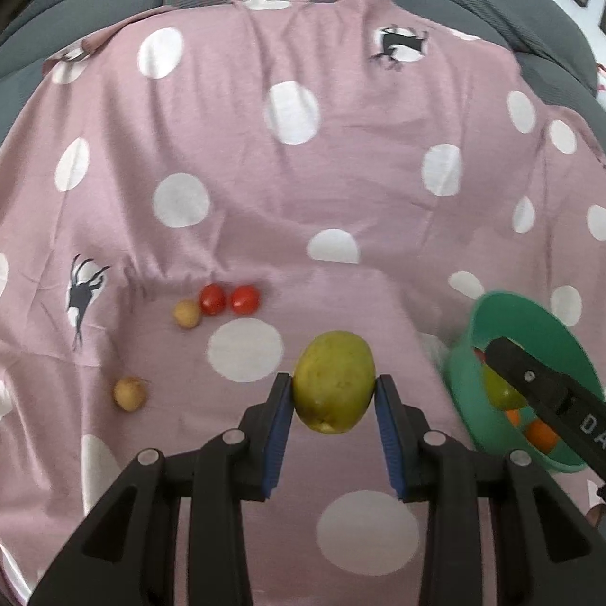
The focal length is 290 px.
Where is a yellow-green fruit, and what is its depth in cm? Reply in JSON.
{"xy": [335, 375], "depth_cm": 10.7}
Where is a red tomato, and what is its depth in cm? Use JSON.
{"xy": [246, 298], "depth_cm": 26.7}
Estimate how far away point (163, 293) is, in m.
0.253
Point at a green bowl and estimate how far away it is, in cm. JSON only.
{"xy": [501, 315], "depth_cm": 29.0}
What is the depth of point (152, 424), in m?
0.177
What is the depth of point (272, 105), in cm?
24.7
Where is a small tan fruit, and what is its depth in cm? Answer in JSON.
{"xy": [130, 392], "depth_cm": 17.0}
